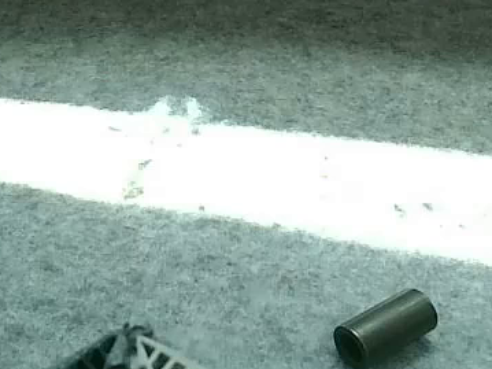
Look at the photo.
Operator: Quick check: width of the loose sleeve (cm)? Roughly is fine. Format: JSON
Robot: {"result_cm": 2}
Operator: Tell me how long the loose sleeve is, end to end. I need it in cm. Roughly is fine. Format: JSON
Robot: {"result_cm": 4}
